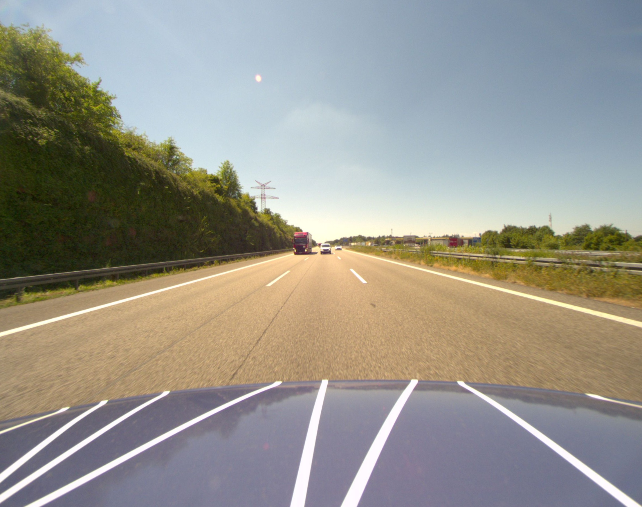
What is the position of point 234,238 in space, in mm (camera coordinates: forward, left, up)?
(36727, 11911, 2123)

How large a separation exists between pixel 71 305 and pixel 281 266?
1329 cm

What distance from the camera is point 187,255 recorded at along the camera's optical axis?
2332 cm

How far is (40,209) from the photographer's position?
40.0 feet

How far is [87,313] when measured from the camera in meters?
7.22

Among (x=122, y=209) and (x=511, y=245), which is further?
(x=511, y=245)

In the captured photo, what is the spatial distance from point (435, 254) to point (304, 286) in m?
12.5

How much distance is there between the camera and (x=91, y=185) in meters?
15.1

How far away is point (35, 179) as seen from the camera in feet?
40.4

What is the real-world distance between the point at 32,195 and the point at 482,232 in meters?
86.2

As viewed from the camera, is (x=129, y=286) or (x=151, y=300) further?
(x=129, y=286)

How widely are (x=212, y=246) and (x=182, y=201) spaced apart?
19.4 ft

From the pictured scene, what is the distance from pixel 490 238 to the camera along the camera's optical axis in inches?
2917

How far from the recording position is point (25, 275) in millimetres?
10321

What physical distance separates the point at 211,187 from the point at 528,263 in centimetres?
3137

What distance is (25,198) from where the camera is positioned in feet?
39.1

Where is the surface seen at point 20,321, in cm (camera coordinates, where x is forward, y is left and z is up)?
(661, 732, -166)

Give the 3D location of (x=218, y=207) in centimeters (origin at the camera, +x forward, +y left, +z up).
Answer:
(3371, 1301, 593)

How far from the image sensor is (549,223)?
60.5 meters

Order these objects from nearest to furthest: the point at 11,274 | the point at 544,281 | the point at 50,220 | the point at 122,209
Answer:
the point at 544,281 < the point at 11,274 < the point at 50,220 < the point at 122,209

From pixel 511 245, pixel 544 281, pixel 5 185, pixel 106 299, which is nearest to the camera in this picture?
pixel 544 281

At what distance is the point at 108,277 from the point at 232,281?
16.9ft
